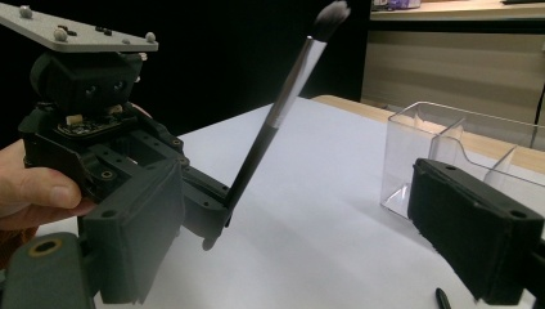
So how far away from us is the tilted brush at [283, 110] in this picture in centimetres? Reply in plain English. From the lens, the tilted brush at [283, 110] is about 11.8 centimetres away.
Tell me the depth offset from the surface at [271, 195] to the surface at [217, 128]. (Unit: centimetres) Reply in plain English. The front-to-back separation from the surface at [271, 195] back to the surface at [217, 128] is 19.2 centimetres.
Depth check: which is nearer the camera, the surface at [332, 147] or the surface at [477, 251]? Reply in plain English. The surface at [332, 147] and the surface at [477, 251] differ in depth, and the closer of them is the surface at [477, 251].
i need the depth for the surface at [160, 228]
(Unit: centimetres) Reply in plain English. From the viewpoint of this photo, the surface at [160, 228] is 7.7 centimetres away.
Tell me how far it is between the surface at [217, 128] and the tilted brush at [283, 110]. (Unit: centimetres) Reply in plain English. Straight-line distance, the surface at [217, 128] to the tilted brush at [283, 110]: 42.3 centimetres.
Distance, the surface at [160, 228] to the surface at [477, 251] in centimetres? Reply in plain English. The vector from the surface at [160, 228] to the surface at [477, 251] has a length of 8.2 centimetres.
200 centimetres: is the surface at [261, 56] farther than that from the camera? no
